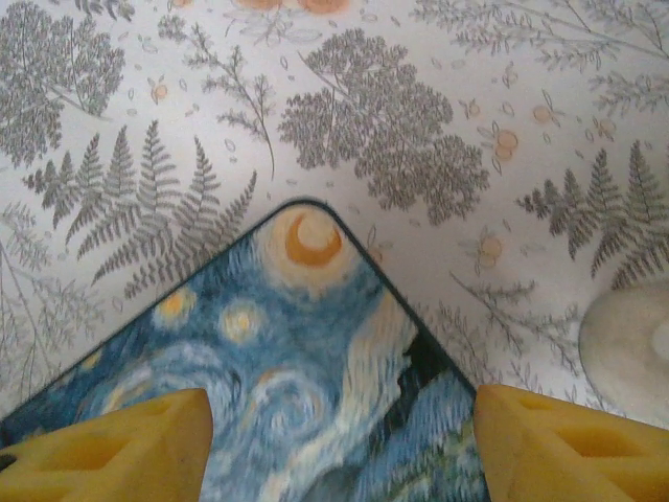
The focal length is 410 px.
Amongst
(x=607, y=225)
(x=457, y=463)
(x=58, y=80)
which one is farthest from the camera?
(x=58, y=80)

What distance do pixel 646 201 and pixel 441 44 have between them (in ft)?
0.456

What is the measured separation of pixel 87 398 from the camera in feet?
0.468

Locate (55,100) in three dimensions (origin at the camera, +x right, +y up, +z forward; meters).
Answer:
(-0.178, 0.095, 0.255)

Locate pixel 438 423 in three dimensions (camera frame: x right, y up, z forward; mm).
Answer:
(32, -55, 130)

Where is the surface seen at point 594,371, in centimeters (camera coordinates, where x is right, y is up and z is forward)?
(11.8, -5.6, 18.6)

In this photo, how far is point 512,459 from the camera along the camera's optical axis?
7.4 cm

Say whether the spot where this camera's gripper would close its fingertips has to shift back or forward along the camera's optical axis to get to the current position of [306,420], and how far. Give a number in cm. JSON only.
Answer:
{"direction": "forward", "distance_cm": 4.1}

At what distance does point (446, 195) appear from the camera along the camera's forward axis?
0.219 meters

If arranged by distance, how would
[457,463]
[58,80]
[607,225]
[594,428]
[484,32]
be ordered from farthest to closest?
[58,80]
[484,32]
[607,225]
[457,463]
[594,428]

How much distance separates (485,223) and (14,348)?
271mm

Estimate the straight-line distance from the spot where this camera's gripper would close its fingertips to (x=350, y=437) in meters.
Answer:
0.046

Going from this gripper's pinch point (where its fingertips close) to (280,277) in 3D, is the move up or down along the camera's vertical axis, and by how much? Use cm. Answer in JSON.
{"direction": "up", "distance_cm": 2.6}

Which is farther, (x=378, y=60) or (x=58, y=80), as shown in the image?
(x=58, y=80)

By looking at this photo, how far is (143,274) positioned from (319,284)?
13.5cm

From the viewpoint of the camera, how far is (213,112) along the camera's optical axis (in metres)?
0.242

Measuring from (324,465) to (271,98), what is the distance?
0.641 ft

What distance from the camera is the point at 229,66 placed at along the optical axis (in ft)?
0.809

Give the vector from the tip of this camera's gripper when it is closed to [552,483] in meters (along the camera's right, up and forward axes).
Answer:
(0.031, 0.000, -0.032)

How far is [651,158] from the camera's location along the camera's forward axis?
211 mm

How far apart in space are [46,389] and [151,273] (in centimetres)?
9.1

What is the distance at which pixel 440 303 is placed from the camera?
8.24 inches

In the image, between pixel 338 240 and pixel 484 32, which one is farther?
pixel 484 32

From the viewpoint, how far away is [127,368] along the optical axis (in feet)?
0.469

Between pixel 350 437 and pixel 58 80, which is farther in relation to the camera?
pixel 58 80

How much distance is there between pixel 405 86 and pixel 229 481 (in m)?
0.210

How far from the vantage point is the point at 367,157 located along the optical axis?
227 mm
